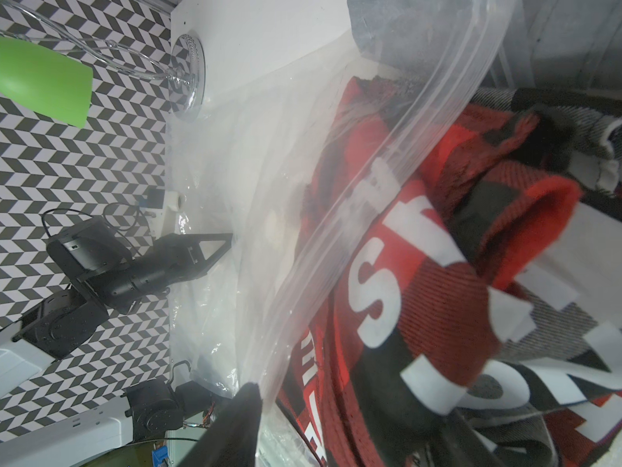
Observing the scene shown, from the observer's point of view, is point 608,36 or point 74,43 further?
point 74,43

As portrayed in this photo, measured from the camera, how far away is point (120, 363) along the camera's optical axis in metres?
0.698

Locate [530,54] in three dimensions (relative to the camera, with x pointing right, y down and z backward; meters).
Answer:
(0.097, -0.074, -0.118)

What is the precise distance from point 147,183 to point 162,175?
39mm

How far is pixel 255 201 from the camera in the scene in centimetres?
38.5

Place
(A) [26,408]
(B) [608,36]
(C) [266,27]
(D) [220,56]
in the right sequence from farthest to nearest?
(A) [26,408], (D) [220,56], (C) [266,27], (B) [608,36]

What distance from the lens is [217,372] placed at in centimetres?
49.1

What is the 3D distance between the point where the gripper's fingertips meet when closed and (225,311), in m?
0.407

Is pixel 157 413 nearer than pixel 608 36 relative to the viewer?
No

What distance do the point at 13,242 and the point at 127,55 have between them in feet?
1.379

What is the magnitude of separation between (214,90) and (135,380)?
30.31 inches

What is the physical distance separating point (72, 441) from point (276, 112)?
0.549m

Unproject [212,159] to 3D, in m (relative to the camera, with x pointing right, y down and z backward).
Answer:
(-0.188, -0.130, -0.498)

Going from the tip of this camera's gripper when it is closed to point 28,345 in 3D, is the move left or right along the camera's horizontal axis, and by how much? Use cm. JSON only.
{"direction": "left", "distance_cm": 36.6}

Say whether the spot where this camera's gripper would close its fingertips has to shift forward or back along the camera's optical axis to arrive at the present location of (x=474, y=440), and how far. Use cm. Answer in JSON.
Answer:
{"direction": "back", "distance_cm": 3.2}

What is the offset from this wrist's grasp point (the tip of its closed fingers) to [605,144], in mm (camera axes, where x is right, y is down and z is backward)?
(98, -82, 2)

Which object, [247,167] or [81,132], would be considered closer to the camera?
[247,167]

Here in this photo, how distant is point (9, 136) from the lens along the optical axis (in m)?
0.463

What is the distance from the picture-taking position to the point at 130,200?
2.029ft

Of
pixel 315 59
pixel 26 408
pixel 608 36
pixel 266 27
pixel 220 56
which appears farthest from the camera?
pixel 26 408

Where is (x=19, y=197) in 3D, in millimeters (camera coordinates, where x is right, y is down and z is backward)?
(-550, -62, -487)

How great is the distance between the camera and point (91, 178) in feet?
1.827

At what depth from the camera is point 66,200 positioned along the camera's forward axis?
1.764ft

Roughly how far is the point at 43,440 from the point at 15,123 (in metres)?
0.495

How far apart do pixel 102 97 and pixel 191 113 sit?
0.189m

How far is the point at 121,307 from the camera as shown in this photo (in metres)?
0.385

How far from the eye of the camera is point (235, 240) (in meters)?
0.433
